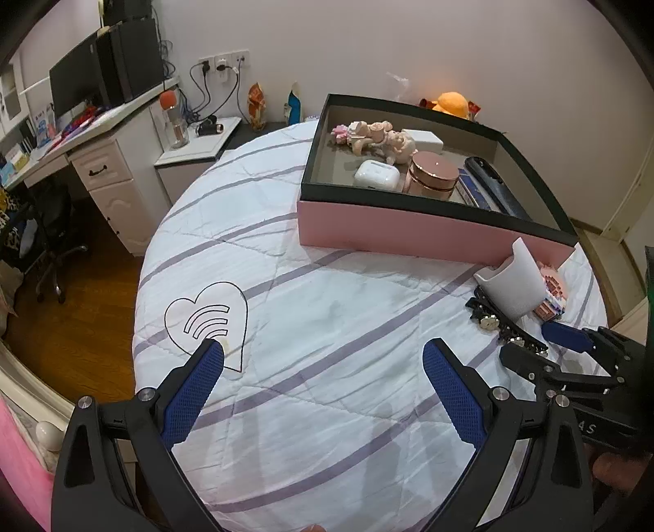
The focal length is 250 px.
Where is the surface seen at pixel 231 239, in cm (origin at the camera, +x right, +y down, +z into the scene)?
(-7.5, -2.5, 20.2)

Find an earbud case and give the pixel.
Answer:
[376,175]

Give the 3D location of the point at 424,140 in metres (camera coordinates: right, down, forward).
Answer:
(0.138, -0.169, 0.283)

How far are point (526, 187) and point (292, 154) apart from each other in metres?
0.31

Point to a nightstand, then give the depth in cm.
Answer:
(196, 152), 83.3 cm

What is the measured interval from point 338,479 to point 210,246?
19.4cm

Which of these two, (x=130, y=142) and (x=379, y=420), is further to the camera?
(x=130, y=142)

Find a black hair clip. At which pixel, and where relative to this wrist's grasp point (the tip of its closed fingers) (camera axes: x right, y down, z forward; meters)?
(507, 327), offset (0.145, 0.011, 0.022)

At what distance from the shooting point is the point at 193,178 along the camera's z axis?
2.925 ft

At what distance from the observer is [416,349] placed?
15.4 cm

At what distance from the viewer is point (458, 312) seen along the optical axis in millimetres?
171

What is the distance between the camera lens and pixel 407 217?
170mm

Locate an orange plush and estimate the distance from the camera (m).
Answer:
(452, 102), 0.776 m

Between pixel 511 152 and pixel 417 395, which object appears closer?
pixel 417 395

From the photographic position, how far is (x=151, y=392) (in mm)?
64

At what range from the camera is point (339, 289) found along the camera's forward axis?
0.589ft

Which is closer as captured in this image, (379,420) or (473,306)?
(379,420)

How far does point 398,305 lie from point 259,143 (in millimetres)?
274

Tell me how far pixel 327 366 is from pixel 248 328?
5.7 cm

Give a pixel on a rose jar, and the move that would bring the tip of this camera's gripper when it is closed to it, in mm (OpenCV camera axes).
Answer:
[432, 174], offset (91, -111, 50)

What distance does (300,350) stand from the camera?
0.15m

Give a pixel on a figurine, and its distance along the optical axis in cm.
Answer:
(380, 137), 23.7 cm

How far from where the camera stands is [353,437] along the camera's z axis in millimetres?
120
